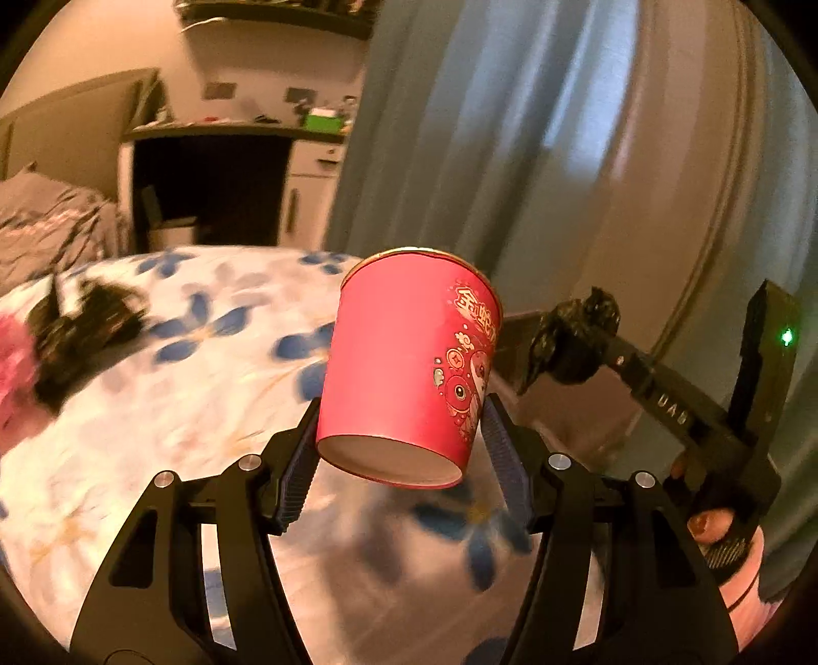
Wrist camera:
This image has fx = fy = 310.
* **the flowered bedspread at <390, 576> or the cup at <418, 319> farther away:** flowered bedspread
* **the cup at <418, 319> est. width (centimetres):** 5.6
